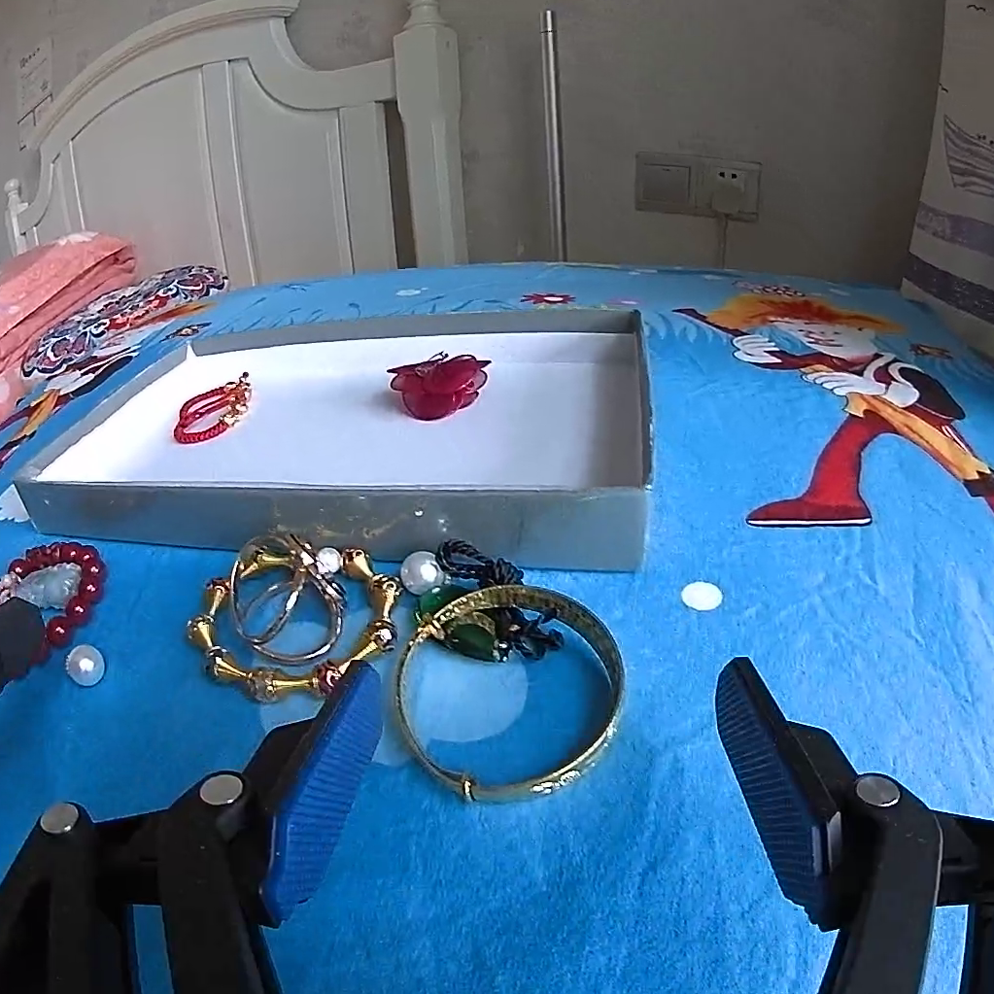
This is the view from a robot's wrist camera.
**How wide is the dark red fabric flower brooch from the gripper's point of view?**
4.0 cm

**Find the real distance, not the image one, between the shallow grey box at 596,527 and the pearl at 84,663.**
17.2 cm

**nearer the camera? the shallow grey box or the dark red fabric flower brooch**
The shallow grey box

